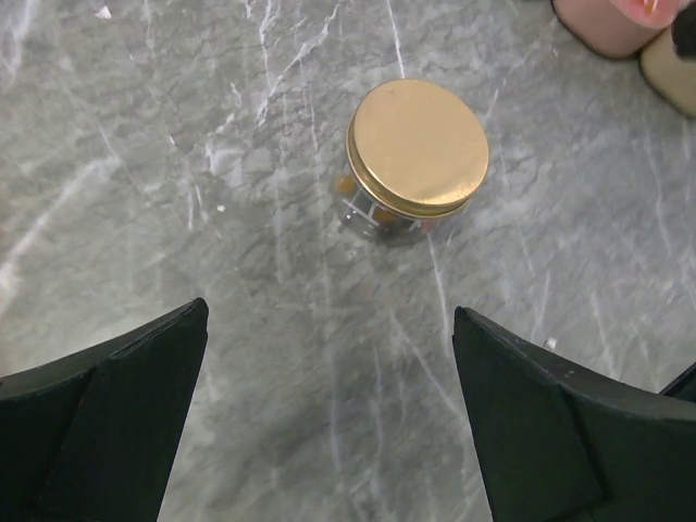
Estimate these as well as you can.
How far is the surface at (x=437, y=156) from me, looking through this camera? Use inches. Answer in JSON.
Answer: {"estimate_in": 9.3}
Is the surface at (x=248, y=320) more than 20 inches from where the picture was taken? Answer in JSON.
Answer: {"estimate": false}
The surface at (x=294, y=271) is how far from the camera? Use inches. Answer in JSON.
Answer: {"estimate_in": 10.6}
